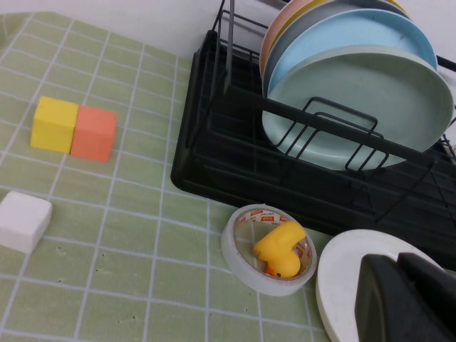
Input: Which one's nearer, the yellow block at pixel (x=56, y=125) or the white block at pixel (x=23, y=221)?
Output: The white block.
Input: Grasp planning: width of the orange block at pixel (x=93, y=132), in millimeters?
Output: 38 mm.
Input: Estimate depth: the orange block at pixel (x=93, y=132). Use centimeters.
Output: 42.5 cm.
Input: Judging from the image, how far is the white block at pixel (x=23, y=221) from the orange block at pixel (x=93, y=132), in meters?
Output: 0.121 m.
